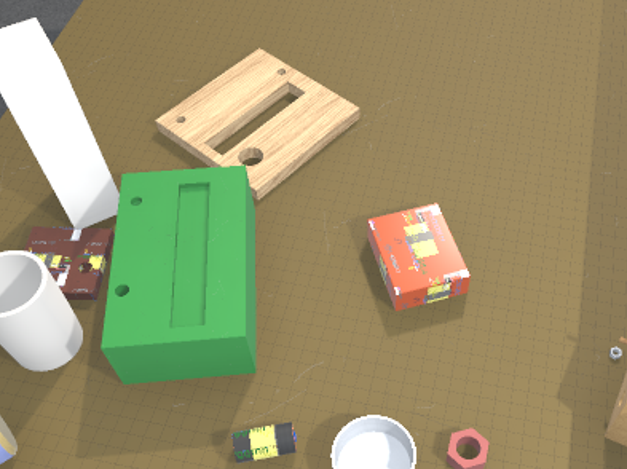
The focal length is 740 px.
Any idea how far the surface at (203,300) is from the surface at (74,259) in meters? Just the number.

0.174

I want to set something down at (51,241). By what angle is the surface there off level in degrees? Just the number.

0

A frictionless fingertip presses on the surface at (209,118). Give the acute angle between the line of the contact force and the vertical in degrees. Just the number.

0

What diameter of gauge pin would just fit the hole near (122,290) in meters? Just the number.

0.013

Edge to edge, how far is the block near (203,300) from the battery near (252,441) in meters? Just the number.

0.061

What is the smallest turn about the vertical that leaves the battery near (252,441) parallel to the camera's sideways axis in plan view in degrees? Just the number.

8

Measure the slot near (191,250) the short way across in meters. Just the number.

0.029

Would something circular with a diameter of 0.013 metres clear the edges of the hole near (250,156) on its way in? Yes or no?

Yes

